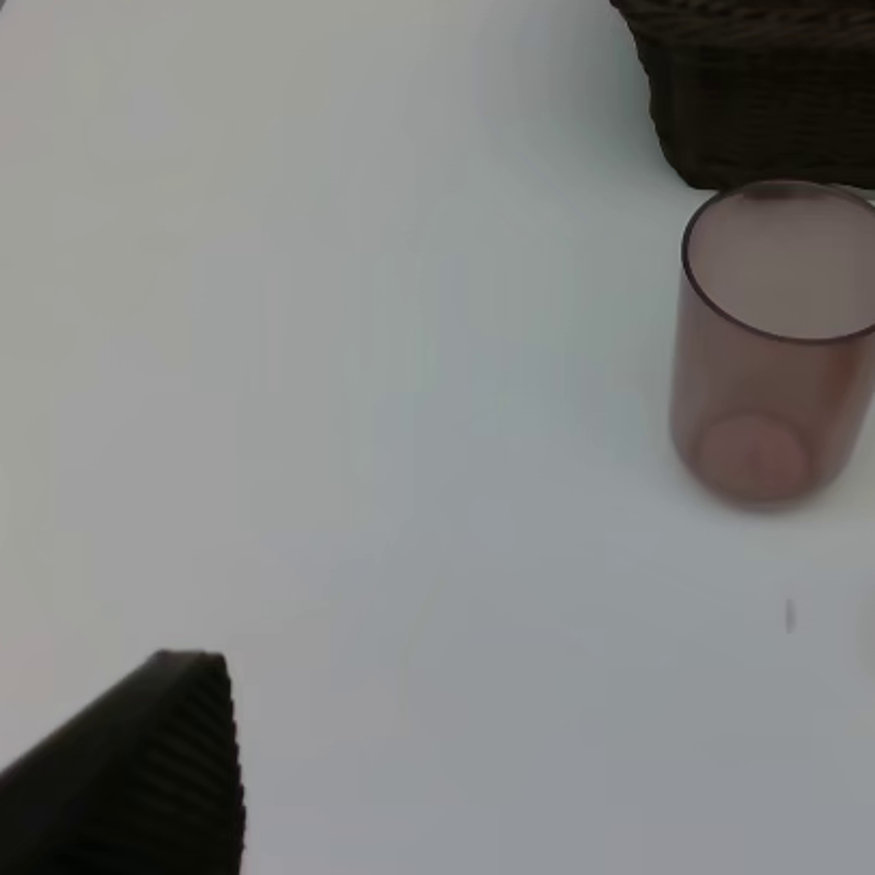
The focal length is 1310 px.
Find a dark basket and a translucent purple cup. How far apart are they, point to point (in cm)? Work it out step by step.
Dark basket: at (867, 57), depth: about 47.6 cm
Translucent purple cup: at (800, 276), depth: about 43.6 cm
Gap in the image plane: about 8.7 cm
Depth gap = 47.6 - 43.6 = 4.0 cm
Distance = sqrt(gap in the image plane^2 + depth gap^2) = sqrt(8.7^2 + 4.0^2) = 9.6 cm
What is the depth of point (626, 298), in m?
0.521
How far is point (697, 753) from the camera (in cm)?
40.0
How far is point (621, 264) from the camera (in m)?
0.533
